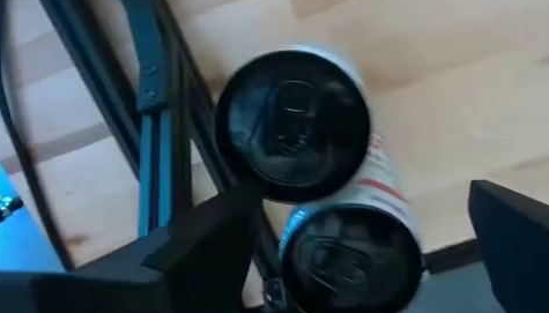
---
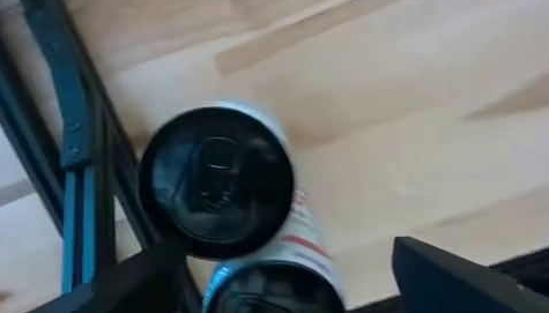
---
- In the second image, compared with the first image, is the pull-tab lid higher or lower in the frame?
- lower
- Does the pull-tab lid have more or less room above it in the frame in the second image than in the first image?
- more
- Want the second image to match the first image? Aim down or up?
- down
